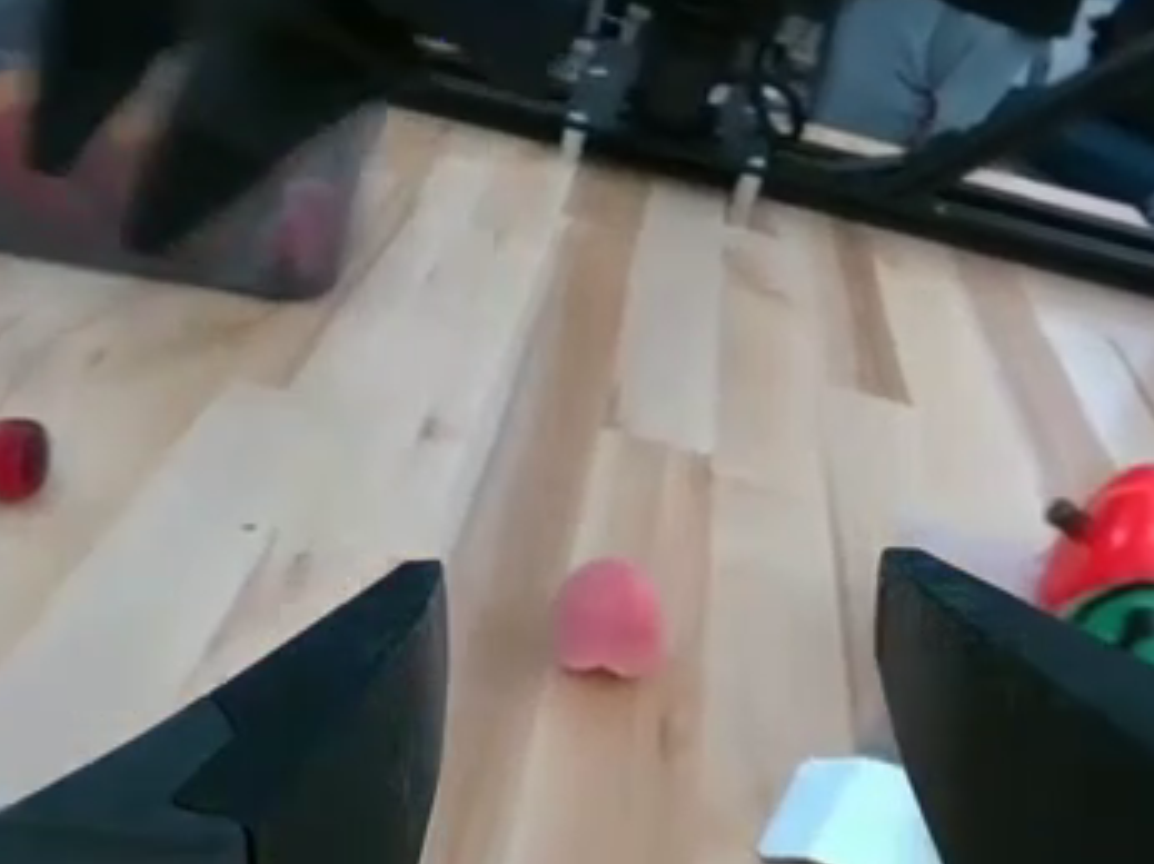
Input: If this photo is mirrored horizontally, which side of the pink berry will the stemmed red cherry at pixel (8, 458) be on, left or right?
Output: right
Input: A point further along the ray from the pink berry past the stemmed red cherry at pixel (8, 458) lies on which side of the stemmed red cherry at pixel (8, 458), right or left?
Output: left
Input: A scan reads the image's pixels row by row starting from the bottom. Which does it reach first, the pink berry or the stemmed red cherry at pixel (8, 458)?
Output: the pink berry
